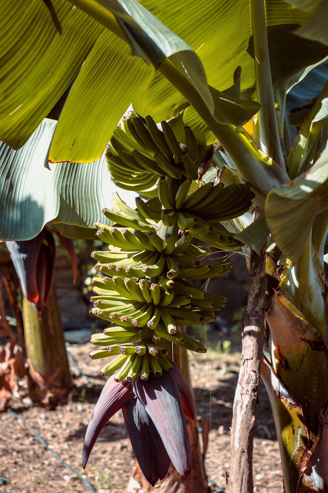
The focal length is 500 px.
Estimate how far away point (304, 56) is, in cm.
165.6
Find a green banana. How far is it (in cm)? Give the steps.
Pixel: (125, 220)
Edges: (102, 211), (151, 228)
Size in the image = √((151 − 102)² + (228 − 211)²) = 52 px
Real size ≈ 14.6 cm
Depth = focal length × real size / size in the image = 500 × 14.6 / 52 = 140.4 cm
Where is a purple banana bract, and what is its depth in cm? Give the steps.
Pixel: (149, 421)
Edges: (107, 382), (191, 462)
Size in the image = √((191 − 107)² + (462 − 382)²) = 116 px
Real size ≈ 29.3 cm
Depth = focal length × real size / size in the image = 500 × 29.3 / 116 = 126.3 cm
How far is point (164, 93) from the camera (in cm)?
162.3
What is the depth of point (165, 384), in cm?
127.7
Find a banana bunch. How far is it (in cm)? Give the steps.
Pixel: (148, 227)
Edges: (96, 223), (242, 243)
Size in the image = √((242 − 96)² + (243 − 223)²) = 147 px
Real size ≈ 41.2 cm
Depth = focal length × real size / size in the image = 500 × 41.2 / 147 = 140.1 cm
